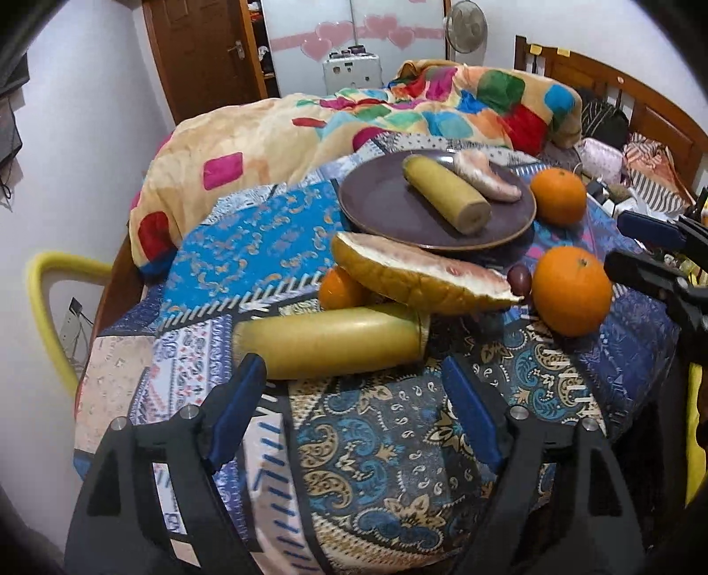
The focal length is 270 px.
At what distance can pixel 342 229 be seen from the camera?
24.4 centimetres

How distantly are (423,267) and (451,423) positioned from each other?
0.084 m

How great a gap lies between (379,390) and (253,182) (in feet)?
1.442

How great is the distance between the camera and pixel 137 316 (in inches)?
14.19

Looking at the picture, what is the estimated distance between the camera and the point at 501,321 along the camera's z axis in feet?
0.527

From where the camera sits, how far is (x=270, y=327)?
143 millimetres

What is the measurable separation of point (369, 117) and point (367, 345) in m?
0.628

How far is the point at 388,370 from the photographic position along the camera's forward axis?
153 millimetres

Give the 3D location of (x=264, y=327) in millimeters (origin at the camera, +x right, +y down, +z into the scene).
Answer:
(-50, 23, 144)

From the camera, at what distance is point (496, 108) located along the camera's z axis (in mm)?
567

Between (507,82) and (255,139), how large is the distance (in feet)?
2.215

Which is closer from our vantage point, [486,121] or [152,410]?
[152,410]

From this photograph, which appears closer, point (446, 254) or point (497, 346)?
point (497, 346)

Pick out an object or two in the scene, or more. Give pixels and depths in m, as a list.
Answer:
- colourful blanket (275,132): 0.500 m
- brown plate (386,208): 0.243 m
- pomelo segment (486,176): 0.231 m
- small orange (341,287): 0.158 m
- small dark fruit (518,276): 0.165 m
- pomelo wedge (416,274): 0.127 m

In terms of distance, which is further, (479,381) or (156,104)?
(156,104)

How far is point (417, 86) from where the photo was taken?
32.97 inches

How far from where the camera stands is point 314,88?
1.557 meters

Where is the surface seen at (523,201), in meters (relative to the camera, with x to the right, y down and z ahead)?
(0.161, -0.081, 0.216)
